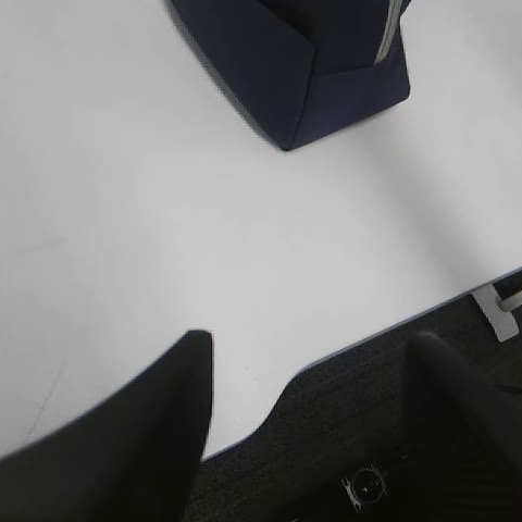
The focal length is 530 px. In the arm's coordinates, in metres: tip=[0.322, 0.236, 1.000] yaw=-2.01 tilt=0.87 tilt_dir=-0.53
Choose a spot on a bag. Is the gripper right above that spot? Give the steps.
Bag: pixel (294, 56)
Spot straight below the gripper: (264, 482)
Error right in the picture ≈ 0.005 m
Error up in the picture ≈ 0.272 m
Picture right, in the arm's axes = (cos(yaw), sin(yaw)) = (cos(-2.01), sin(-2.01)) = (-0.425, -0.905)
Picture up, in the arm's axes = (-sin(yaw), cos(yaw)) = (0.905, -0.425)
Move = error right × picture right + error up × picture up = 0.005 × (-0.425, -0.905) + 0.272 × (0.905, -0.425) = (0.244, -0.120) m
Target = tip + move = (0.322, 0.236) + (0.244, -0.120) = (0.566, 0.116) m
Length of the move = √(0.244² + (-0.120)²) = 0.272 m
Lined up (within 0.02 m)? 0.272 ≥ 0.02, so no
